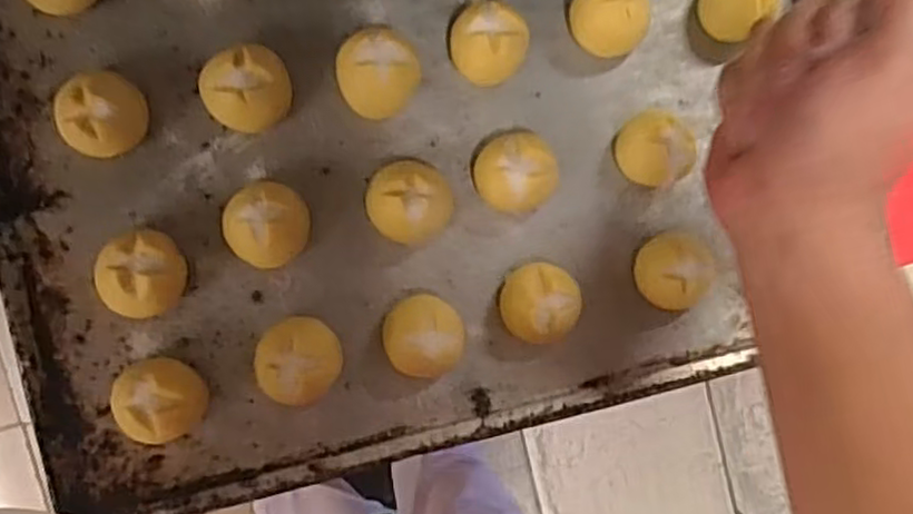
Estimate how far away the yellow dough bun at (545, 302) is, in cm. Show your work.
Endpoints: (497, 302), (582, 302)
Actual size: about 4.4 cm
Size in pixels = 582 - 497 = 85 px
Focal length: about 770 px
Depth = focal length * actual size / size in pixels = 770 * 4.4 / 85 = 39.9 cm
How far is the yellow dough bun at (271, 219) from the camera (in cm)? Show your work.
Endpoints: (221, 224), (311, 224)
Actual size: about 4.5 cm
Size in pixels = 311 - 221 = 90 px
Depth = focal length * actual size / size in pixels = 770 * 4.5 / 90 = 38.5 cm
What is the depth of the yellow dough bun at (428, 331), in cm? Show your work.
Endpoints: (423, 293), (423, 378)
Actual size: about 4.4 cm
Size in pixels = 378 - 293 = 85 px
Depth = focal length * actual size / size in pixels = 770 * 4.4 / 85 = 39.9 cm
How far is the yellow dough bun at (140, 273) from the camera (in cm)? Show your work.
Endpoints: (92, 273), (188, 273)
Actual size: about 4.6 cm
Size in pixels = 188 - 92 = 96 px
Depth = focal length * actual size / size in pixels = 770 * 4.6 / 96 = 36.9 cm
